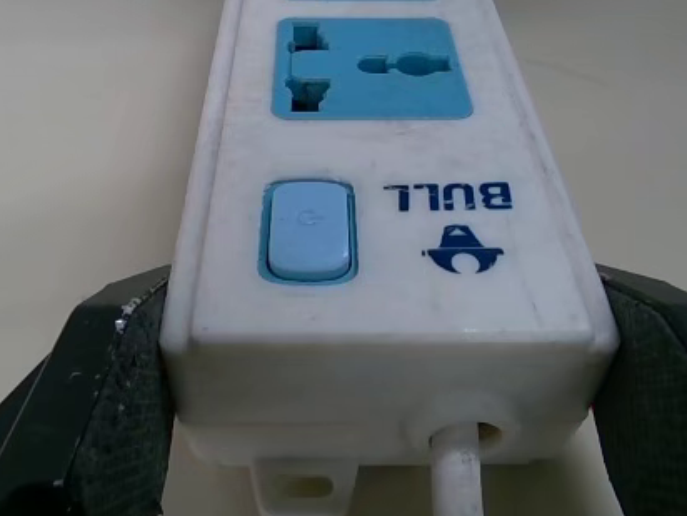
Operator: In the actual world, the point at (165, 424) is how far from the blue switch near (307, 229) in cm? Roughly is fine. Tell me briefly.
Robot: My estimate is 3 centimetres.
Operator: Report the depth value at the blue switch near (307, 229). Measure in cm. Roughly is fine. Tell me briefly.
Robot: It's roughly 9 centimetres from the lens.
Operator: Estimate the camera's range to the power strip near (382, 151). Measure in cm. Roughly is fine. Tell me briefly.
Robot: 10 centimetres from the camera.
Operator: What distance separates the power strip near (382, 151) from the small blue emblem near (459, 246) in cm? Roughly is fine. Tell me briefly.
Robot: Around 2 centimetres.
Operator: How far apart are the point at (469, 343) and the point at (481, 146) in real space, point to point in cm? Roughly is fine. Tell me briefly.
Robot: ~4 centimetres
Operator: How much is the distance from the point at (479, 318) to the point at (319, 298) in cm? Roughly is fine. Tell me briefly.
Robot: The distance is about 2 centimetres.
